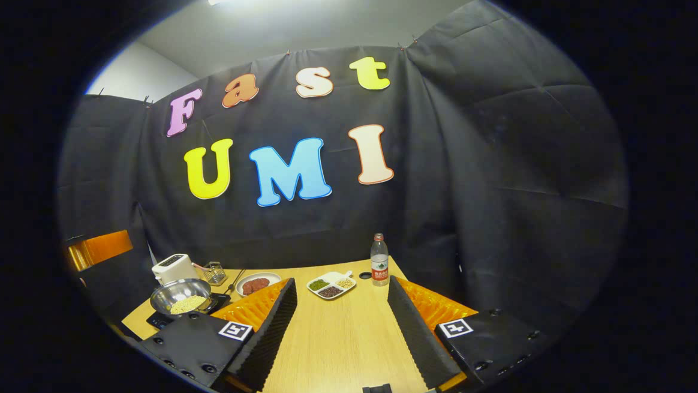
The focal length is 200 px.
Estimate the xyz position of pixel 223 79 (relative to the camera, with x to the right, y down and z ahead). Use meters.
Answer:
(-0.759, -0.828, 0.781)

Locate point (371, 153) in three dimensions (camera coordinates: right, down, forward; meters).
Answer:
(0.107, -0.231, 0.882)

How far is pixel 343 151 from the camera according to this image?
88.2cm

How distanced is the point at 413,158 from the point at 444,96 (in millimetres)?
403

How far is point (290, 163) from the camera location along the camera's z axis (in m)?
0.854

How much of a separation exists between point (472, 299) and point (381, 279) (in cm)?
46.1

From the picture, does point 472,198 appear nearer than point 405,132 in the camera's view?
Yes

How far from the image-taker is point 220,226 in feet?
2.765

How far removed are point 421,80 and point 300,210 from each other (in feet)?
3.328

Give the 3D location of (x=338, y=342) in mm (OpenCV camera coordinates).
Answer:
(-22, 428, 361)

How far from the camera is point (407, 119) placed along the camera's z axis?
0.880 m

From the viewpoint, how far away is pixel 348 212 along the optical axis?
0.894 metres

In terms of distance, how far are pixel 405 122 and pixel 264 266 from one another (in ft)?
3.653

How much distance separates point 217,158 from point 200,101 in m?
0.503

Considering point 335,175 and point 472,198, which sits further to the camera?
point 335,175

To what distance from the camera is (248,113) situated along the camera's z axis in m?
0.816

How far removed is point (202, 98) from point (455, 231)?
1650mm

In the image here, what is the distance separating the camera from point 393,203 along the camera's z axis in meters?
0.909

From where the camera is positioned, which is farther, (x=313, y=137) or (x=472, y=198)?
(x=313, y=137)

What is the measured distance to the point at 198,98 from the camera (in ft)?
2.503

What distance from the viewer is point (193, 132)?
782 millimetres
